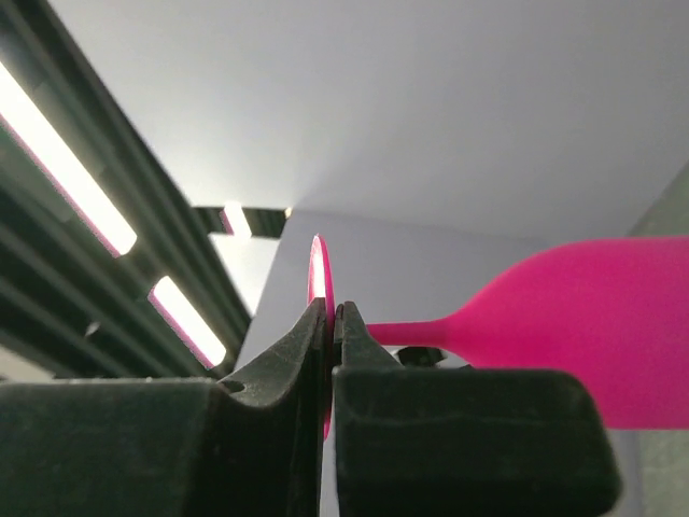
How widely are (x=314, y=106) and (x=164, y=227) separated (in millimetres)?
1939

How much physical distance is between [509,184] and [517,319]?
884 mm

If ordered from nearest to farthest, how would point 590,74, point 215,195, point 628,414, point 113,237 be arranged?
1. point 628,414
2. point 590,74
3. point 215,195
4. point 113,237

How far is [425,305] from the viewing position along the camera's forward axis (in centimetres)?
103.2

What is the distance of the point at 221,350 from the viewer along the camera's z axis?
11.216ft

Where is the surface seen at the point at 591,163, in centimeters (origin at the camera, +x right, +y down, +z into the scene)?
(49.0, -18.9, 86.0)

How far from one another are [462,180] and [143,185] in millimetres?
1896

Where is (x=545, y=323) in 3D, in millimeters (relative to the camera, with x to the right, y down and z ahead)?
(69, 25, 152)

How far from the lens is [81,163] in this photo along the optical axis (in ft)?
6.035

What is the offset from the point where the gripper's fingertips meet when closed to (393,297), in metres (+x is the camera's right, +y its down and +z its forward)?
(0.104, 0.088, 0.900)

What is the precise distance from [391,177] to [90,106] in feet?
5.247

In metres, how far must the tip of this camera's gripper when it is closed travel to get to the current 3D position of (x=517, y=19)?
0.691

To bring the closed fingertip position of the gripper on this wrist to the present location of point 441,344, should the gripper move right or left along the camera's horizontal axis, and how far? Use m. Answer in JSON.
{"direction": "right", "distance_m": 0.037}

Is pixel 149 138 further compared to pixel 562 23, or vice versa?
pixel 149 138

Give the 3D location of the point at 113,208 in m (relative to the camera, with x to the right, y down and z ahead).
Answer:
(-1.166, -0.229, 2.050)

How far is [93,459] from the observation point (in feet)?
0.099

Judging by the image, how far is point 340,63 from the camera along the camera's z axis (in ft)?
2.556

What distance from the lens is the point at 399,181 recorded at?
102.8 cm

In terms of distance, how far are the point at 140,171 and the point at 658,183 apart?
2.242 metres

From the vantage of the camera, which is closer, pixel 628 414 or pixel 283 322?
pixel 628 414

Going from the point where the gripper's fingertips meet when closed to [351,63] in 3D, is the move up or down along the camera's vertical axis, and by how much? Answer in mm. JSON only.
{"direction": "up", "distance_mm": 370}

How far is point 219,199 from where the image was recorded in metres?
1.220

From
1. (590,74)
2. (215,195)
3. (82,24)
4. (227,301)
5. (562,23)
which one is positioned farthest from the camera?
(227,301)

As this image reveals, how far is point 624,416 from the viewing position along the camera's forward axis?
15.2 cm

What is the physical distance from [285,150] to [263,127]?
7.7cm

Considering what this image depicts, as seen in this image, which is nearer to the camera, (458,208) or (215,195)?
(458,208)

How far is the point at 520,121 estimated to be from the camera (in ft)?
2.680
